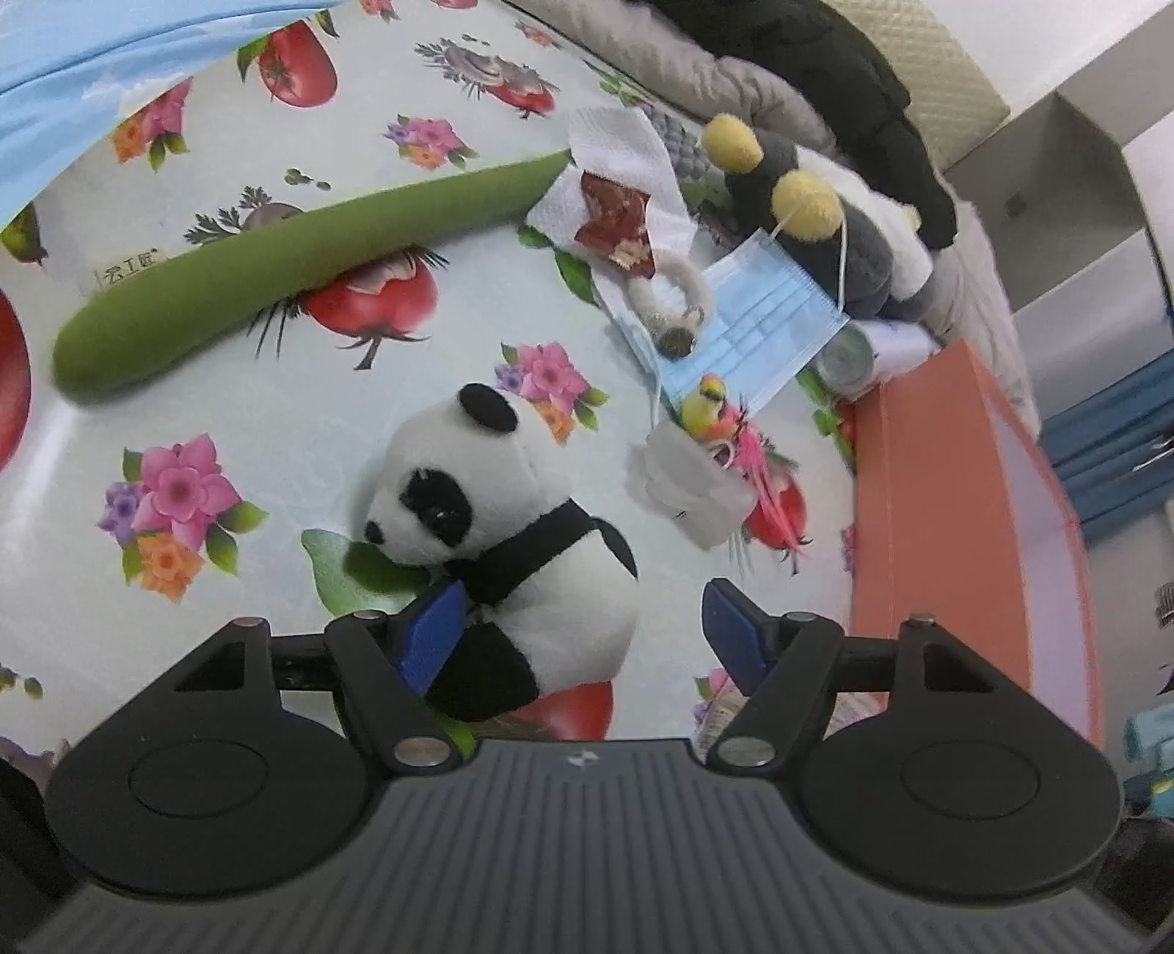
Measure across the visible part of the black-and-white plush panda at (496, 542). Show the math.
Actual span ≈ 9.7 cm
Edge pixels: (439, 403), (560, 694)
Span in the image = √((560 - 439)² + (694 - 403)²) = 315 px
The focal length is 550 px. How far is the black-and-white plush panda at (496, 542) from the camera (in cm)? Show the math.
Depth = focal length × actual span / span in the image = 550 × 9.7 / 315 = 16.9 cm
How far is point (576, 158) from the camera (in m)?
0.307
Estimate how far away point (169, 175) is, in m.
0.165
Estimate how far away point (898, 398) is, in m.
0.395
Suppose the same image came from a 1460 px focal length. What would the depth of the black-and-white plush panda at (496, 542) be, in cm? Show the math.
Depth = focal length × actual span / span in the image = 1460 × 9.7 / 315 = 45.0 cm
